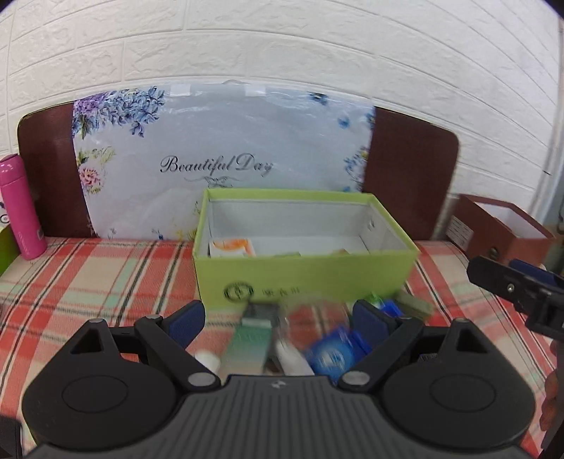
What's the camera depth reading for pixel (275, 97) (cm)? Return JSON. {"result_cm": 33.2}
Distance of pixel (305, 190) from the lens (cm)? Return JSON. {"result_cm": 40.6}
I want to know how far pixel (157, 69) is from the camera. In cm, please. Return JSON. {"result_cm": 29.8}
